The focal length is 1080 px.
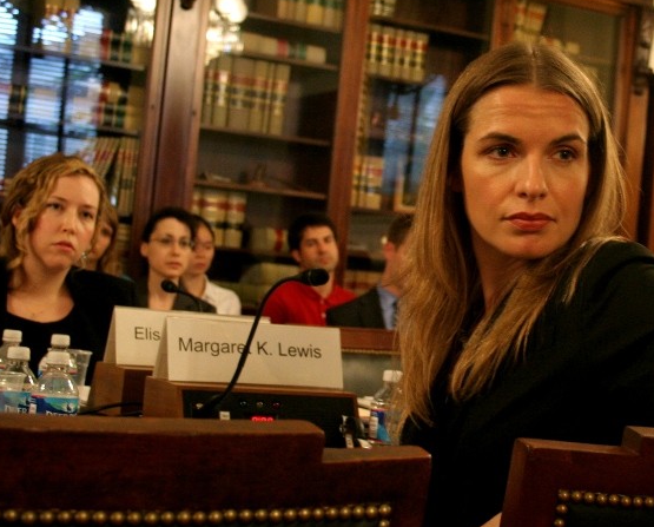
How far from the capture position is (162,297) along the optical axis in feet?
14.2

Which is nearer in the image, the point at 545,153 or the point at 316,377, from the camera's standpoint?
the point at 545,153

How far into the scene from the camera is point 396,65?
197 inches

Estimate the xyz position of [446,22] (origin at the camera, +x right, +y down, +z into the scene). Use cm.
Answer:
(56, -113, 505)

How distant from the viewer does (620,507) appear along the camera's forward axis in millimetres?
791

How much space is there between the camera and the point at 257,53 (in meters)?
4.80

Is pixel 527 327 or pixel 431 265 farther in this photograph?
pixel 431 265

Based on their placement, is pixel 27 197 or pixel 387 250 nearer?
pixel 27 197

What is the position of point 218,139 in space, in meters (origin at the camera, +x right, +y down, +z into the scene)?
(-0.47, -0.54, 4.72)

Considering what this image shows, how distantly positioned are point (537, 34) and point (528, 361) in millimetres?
4268

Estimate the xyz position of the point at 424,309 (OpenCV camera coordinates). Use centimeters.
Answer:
(13, 6, 145)

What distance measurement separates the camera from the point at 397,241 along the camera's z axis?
174 inches

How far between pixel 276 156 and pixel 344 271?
0.61m

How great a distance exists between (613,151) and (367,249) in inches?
144

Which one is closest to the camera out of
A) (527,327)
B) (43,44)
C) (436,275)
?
(527,327)

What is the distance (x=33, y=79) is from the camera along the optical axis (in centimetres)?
440

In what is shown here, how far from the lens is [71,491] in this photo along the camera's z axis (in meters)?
0.64

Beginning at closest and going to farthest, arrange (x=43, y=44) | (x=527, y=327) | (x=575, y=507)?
1. (x=575, y=507)
2. (x=527, y=327)
3. (x=43, y=44)

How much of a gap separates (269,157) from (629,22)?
1932mm

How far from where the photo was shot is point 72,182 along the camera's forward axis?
2961 mm

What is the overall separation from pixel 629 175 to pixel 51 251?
3.38 meters

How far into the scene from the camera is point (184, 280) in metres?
4.64

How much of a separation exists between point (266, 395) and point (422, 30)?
357 centimetres
